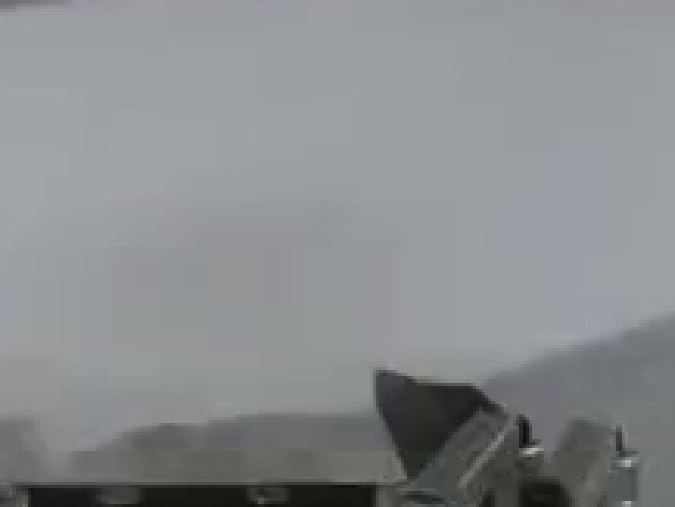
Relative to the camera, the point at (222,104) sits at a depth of 35.1 cm.
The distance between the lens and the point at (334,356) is 27.7 cm.
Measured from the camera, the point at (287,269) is 29.8 cm away.
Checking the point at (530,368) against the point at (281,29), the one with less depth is the point at (530,368).
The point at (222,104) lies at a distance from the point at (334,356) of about 11.4 cm.
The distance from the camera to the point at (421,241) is 32.1 cm.
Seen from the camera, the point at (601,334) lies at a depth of 30.7 cm.
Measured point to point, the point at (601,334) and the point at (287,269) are 8.7 cm apart.
